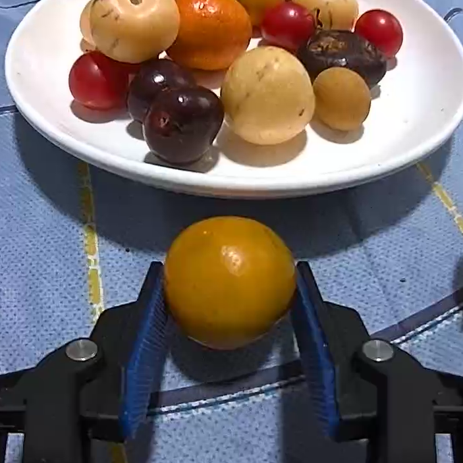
- Let's figure out how wide the yellow tomato seen at (228,268) is. Use cm.
= 3.5
- If you stretched a string from the plate seen at (422,101) straight to the yellow tomato seen at (228,268), how long would it be? Use cm.
= 15.2
- Out of the plate and the yellow tomato seen at (228,268), which is closer in?
= yellow tomato
